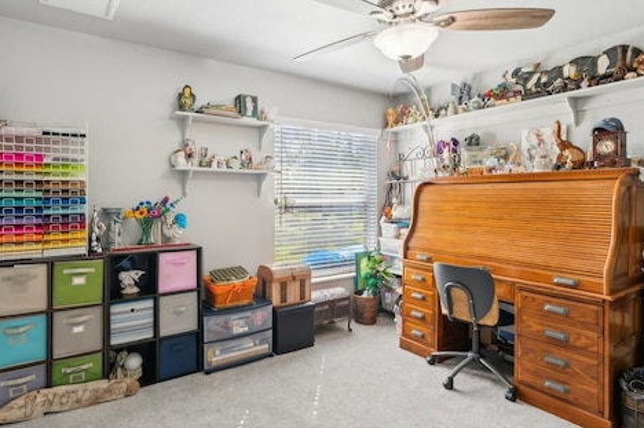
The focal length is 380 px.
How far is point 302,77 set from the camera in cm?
376

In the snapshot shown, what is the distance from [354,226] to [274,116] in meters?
1.59

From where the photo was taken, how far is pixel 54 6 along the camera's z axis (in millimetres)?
2116

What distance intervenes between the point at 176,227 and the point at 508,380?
2658 millimetres

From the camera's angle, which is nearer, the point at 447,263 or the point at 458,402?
the point at 458,402

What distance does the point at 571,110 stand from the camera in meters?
3.12

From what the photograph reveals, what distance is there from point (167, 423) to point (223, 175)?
1925mm

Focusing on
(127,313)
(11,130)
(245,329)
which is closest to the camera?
(11,130)

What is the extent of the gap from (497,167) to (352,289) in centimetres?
192

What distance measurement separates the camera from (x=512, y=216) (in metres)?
2.89

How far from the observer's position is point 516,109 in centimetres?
344

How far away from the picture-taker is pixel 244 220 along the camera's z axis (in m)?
3.48

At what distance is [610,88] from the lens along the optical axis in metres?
2.90

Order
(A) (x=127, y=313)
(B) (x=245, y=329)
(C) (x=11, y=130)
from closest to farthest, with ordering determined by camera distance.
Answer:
(C) (x=11, y=130), (A) (x=127, y=313), (B) (x=245, y=329)

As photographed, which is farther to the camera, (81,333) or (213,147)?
(213,147)

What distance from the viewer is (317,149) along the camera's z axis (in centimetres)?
402

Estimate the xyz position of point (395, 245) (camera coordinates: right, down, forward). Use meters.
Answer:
(0.76, 0.32, 4.20)

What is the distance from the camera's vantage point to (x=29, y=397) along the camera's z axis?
7.12 feet

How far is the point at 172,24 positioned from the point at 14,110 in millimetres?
1218

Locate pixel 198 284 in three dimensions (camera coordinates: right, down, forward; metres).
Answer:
(-0.94, 0.53, 2.84)

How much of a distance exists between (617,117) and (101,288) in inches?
151

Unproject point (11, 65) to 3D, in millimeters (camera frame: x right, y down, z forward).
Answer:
(-2073, -991, 2300)

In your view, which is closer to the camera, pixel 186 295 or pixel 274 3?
pixel 274 3
